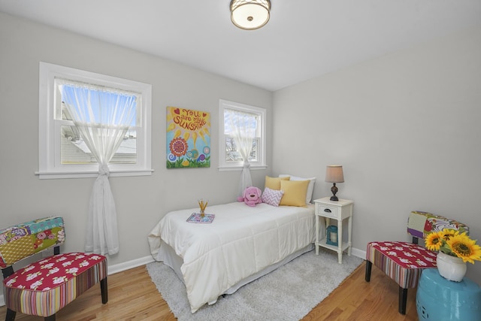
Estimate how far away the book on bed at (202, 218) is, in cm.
233.4
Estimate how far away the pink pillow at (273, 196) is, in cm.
305.5
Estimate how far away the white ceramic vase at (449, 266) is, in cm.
146.1
